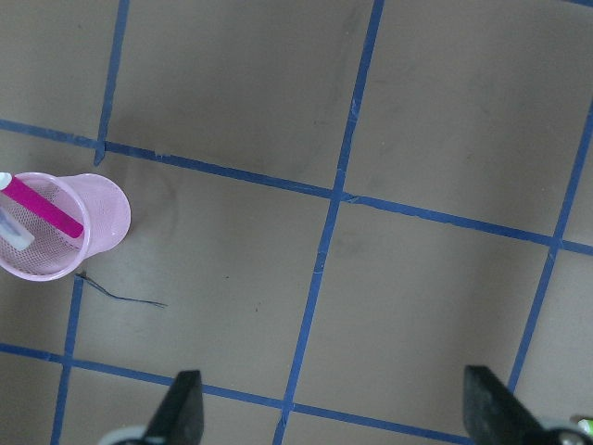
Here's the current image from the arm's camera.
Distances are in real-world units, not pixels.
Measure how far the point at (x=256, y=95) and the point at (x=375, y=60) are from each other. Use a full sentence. As the crow flies, the point at (x=256, y=95) to the point at (x=375, y=60) is 12.4 cm.
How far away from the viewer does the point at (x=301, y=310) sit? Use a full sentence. The distance from the camera to the point at (x=301, y=310) is 46.1 cm.
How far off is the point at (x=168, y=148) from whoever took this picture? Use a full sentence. The distance between the camera and the point at (x=168, y=148) comes out to 43.9 cm.
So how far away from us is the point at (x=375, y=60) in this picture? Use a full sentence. The point at (x=375, y=60) is at a depth of 42.8 cm.
